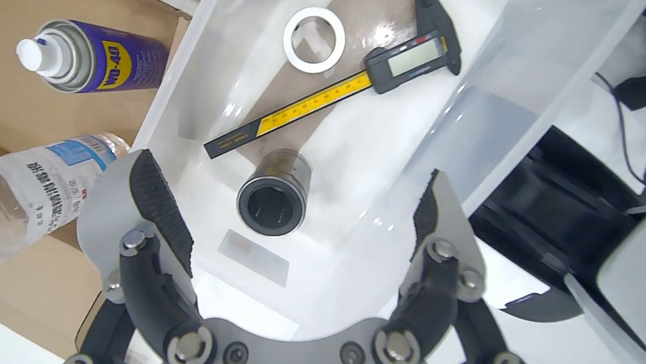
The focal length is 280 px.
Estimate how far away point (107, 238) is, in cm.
9.1
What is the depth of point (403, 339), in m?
0.060
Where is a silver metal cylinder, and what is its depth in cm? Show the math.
Position in the image: (270, 202)
Opposite edges: (252, 174), (304, 214)
Apparent span = √((304 − 252)² + (214 − 174)²) = 66 px
Physical span ≈ 4.7 cm
Distance = focal length × physical span ÷ apparent span = 280 × 4.7 ÷ 66 = 19.9 cm
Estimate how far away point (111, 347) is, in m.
0.073
